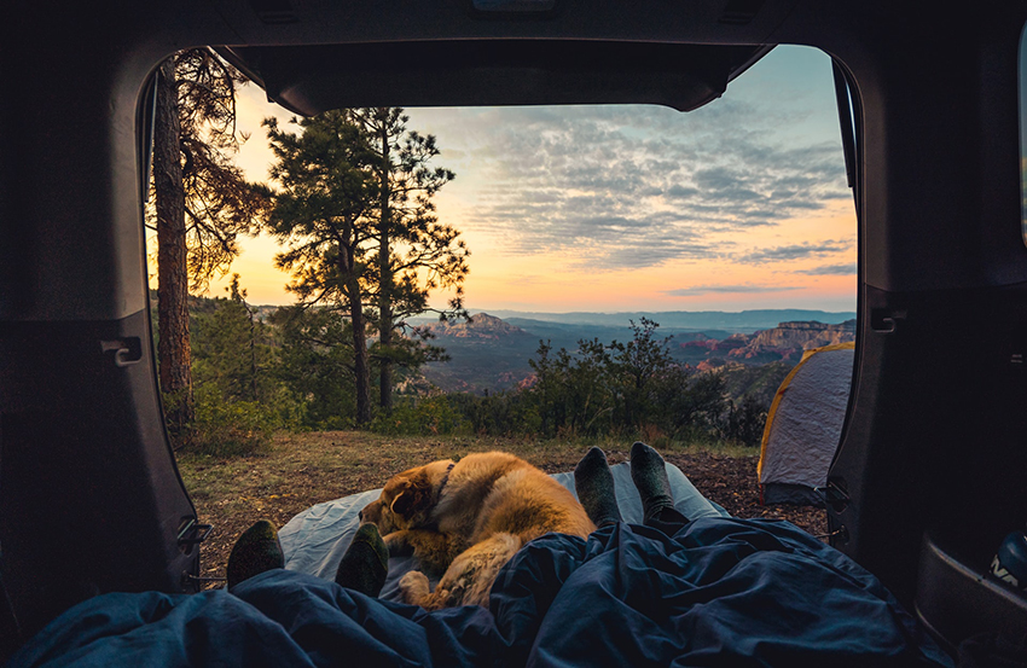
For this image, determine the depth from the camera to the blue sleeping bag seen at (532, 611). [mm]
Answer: 733 millimeters.
